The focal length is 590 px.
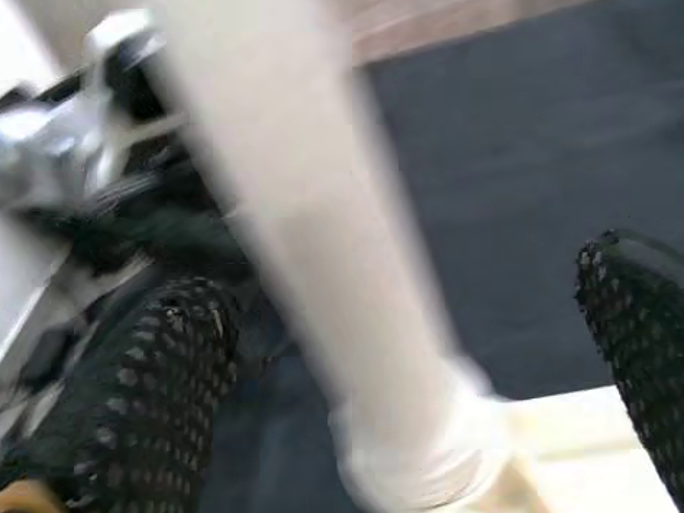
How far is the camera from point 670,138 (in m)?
0.360

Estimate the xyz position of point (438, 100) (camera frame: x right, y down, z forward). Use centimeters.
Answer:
(7.9, -12.4, 47.3)

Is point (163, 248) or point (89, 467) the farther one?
point (163, 248)

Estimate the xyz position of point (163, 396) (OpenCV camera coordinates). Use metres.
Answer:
(-0.022, 0.018, 0.074)

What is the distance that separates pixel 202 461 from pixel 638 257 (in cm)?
6.9

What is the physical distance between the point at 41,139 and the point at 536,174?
0.932 ft

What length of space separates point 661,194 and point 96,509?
336mm

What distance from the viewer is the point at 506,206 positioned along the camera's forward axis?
346 millimetres

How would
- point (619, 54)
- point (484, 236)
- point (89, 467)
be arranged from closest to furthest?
point (89, 467)
point (484, 236)
point (619, 54)

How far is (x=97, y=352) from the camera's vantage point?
79 mm

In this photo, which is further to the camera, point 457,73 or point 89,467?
point 457,73

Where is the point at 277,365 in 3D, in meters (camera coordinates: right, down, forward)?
(-0.030, 0.053, 0.283)

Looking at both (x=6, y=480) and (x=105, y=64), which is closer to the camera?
(x=6, y=480)

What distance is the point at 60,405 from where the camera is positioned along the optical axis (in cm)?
6.9

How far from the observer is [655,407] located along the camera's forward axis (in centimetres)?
7.6

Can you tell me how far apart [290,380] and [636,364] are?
209mm

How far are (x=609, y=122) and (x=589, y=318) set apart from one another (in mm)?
341

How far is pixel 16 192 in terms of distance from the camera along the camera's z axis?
0.338 m

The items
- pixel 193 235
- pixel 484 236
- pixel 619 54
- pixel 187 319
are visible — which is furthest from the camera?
pixel 619 54

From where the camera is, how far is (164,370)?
0.251 feet

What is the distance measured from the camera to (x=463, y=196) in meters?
0.364

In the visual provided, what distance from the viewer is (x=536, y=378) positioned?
9.57 inches

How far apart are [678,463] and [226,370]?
65 millimetres
